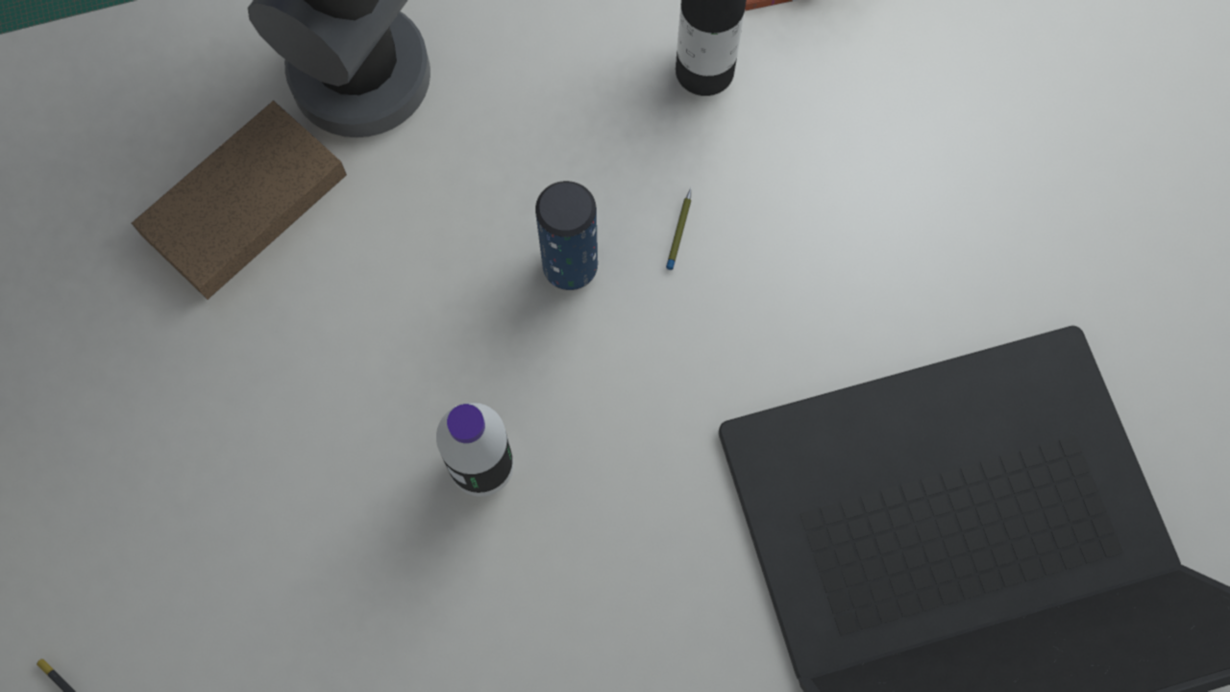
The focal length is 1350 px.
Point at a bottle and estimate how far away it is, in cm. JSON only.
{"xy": [475, 449], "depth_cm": 110.5}
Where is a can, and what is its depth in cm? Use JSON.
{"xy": [567, 234], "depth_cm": 115.6}
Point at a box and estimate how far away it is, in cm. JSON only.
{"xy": [239, 199], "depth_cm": 127.7}
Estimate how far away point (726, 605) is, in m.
1.183
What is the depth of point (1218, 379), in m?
1.252
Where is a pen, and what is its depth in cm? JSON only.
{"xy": [678, 231], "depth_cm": 129.2}
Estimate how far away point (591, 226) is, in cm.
116.6
